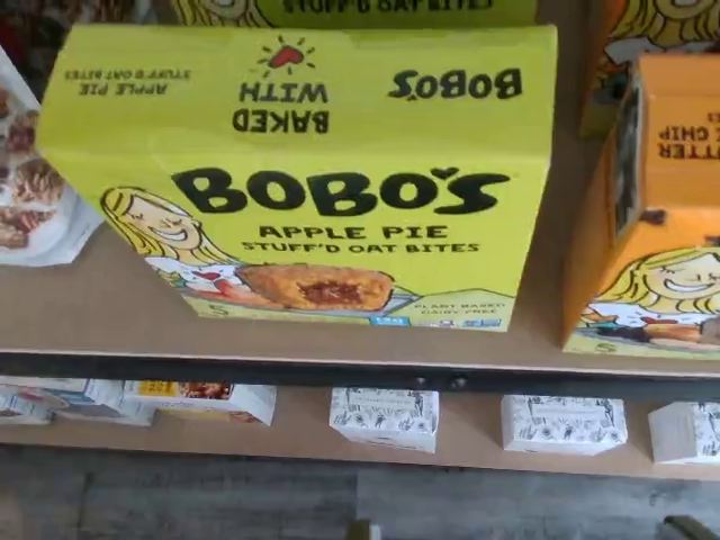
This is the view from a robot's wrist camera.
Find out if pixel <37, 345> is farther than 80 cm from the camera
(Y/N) N.
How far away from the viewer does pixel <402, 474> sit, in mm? 1014 mm.
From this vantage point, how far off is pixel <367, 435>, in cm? 85.6 cm.
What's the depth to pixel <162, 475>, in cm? 105.8 cm.
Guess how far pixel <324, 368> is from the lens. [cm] 34.7 cm.
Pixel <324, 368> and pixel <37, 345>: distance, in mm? 150 mm.
